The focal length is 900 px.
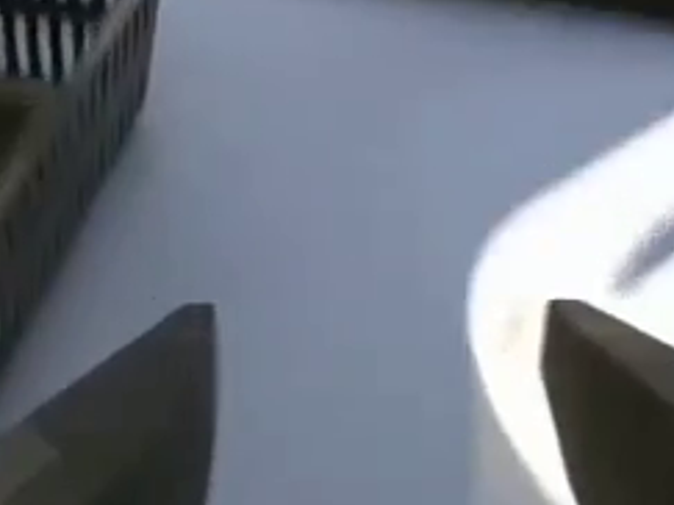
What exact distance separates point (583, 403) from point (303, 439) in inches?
3.74

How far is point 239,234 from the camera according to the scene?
222 millimetres

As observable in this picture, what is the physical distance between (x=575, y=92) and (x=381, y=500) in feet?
0.466

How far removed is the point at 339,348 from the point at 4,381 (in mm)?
72

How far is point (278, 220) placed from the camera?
22.5cm

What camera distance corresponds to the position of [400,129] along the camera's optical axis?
0.251 m

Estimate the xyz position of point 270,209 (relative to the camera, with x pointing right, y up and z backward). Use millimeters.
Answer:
(-17, 11, -228)

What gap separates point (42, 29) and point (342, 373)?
134 millimetres

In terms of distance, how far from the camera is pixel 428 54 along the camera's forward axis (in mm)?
275

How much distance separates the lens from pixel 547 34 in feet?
0.926

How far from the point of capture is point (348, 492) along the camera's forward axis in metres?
0.175

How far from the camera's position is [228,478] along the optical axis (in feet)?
0.581

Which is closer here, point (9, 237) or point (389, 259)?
point (9, 237)

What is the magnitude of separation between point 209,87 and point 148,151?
0.032 metres

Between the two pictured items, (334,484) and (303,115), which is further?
(303,115)

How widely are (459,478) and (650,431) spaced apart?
9.9cm

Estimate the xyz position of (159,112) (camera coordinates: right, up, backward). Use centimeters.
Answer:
(-5.1, 4.0, -25.4)

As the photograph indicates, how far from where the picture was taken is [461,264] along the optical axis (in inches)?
8.49

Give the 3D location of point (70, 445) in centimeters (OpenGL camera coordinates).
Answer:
(-2.0, -1.5, -6.9)

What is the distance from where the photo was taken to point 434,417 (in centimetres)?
18.7
